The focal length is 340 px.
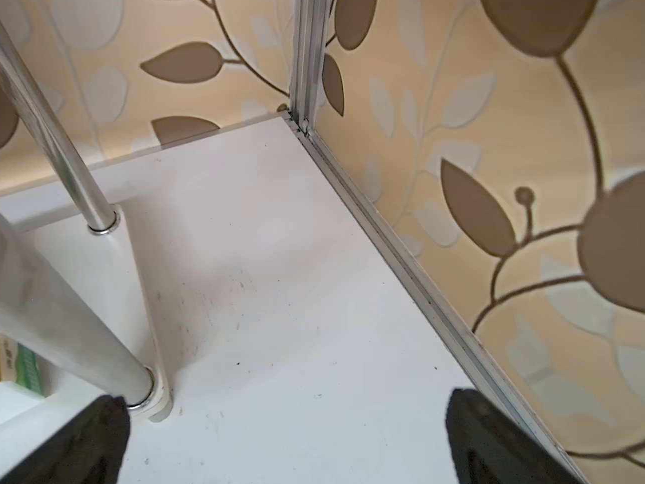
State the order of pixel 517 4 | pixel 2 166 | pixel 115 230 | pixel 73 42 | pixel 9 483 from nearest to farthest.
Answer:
pixel 9 483, pixel 517 4, pixel 115 230, pixel 73 42, pixel 2 166

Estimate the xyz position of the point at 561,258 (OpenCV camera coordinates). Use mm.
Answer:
(188, 11, 297)

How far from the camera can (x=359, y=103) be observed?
458mm

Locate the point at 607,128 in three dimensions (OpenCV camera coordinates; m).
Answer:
(0.188, -0.072, 0.247)

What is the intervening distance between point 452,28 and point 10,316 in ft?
1.215

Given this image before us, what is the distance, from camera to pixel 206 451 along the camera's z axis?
0.282 m

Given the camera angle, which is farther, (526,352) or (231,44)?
(231,44)

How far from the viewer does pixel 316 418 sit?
31.1 cm

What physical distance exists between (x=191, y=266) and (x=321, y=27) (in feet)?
1.176

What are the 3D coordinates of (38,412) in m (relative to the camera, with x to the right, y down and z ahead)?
(-0.202, 0.113, 0.219)

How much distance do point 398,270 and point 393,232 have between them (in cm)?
6.0

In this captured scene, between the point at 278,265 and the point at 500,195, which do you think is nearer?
the point at 500,195

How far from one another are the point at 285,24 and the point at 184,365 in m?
0.438

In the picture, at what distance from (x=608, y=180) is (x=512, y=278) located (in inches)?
4.42

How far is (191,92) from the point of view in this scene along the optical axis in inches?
17.77

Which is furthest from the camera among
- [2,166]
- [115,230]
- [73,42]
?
[2,166]

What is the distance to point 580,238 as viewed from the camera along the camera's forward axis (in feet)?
0.922

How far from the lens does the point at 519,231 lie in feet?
1.052

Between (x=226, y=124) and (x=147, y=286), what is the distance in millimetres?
284

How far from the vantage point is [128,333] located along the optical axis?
25.8cm

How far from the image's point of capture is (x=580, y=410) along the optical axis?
32.8cm

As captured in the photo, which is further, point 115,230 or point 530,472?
point 115,230

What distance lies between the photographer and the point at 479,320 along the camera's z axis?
39.0 cm
